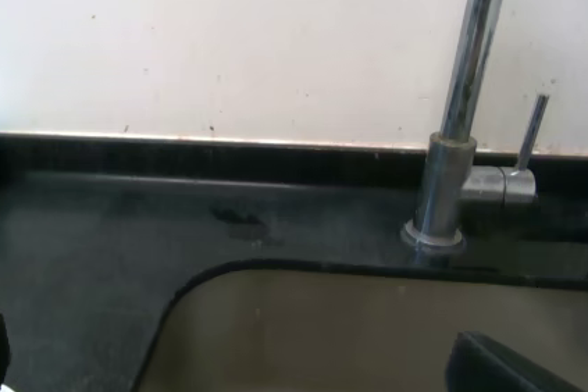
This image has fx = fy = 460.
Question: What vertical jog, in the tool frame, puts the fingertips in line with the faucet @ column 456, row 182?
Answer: Shift 10.1 centimetres down.

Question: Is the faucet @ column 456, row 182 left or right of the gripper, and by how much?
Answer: 18.6 centimetres to the right or so.

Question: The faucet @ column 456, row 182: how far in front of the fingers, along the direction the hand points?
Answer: 26.8 centimetres in the pointing direction.

